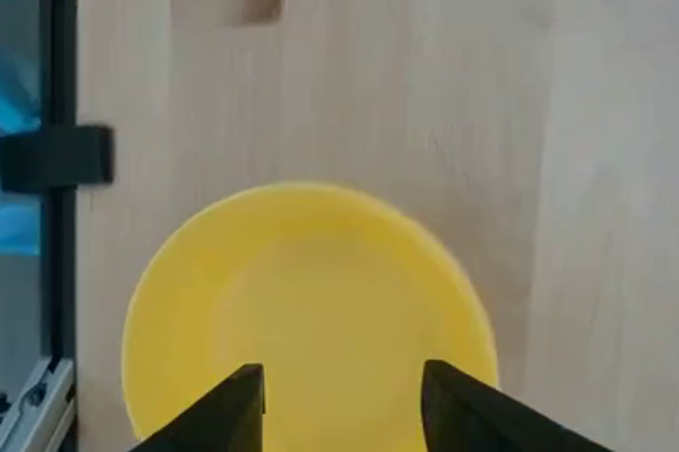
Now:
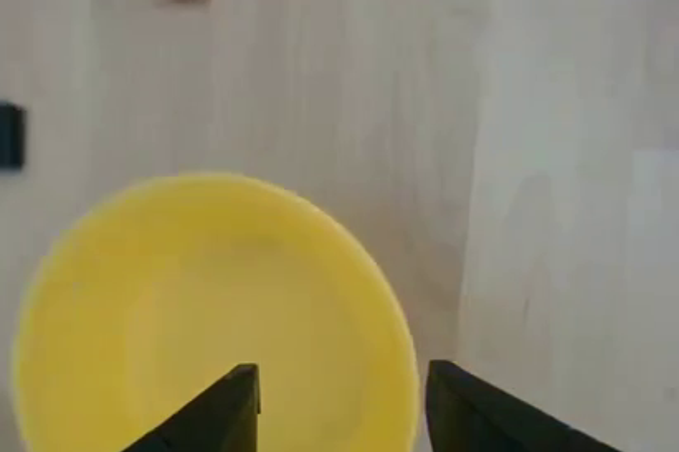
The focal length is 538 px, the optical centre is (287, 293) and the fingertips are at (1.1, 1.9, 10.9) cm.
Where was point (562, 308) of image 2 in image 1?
[635, 299]
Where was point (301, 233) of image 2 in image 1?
[376, 232]
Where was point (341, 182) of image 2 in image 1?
[409, 181]
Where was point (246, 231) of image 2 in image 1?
[321, 231]
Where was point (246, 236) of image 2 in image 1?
[321, 236]
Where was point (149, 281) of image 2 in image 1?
[231, 281]
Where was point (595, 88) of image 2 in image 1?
[666, 80]
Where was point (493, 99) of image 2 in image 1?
[560, 96]
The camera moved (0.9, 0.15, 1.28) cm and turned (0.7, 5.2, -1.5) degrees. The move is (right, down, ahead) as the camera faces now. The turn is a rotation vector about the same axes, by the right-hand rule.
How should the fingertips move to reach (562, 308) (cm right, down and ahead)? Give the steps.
Match in image 1: (635, 299)
Lens distortion: small
Without the rotation = (635, 299) rotated by (-0.7, -5.2, 1.5) degrees = (569, 313)
Shift in x = 569 - 562 = 7 px, too small to triangulate
Depth by eye ~ 16.8 cm
Right of the camera = (x - centre x) * depth / focal length = (562 - 287) * 16.8 / 538 = 8.6 cm
Down from the camera = (y - centre y) * depth / focal length = (308 - 293) * 16.8 / 538 = 0.5 cm
From the fingertips = (right, down, depth) - fingertips = (8.6, 0.5, 16.8) - (1.1, 1.9, 10.9) = (7.5, -1.4, 5.9) cm
Between the fingers? no
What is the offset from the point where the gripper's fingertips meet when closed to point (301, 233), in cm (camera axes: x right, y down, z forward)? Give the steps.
Match in image 1: (376, 232)
Lens distortion: small
Without the rotation = (376, 232) rotated by (-0.7, -5.2, 1.5) degrees = (328, 241)
Shift in x = 328 - 301 = 27 px
Pixels from centre = 328 - 287 = 41 px
Depth = (focal length * move right - pixels from centre * move ahead) / shift = (538 * 0.9 - 41 * 1.28) / 27 = (484.2 - 52.48) / 27 = 431.72 / 27 = 16.0 cm
Right of the camera = (x - centre x) * depth / focal length = (301 - 287) * 16.0 / 538 = 0.4 cm
Down from the camera = (y - centre y) * depth / focal length = (233 - 293) * 16.0 / 538 = -1.8 cm
From the fingertips = (right, down, depth) - fingertips = (0.4, -1.8, 16.0) - (1.1, 1.9, 10.9) = (-0.7, -3.7, 5.1) cm
Between the fingers? no
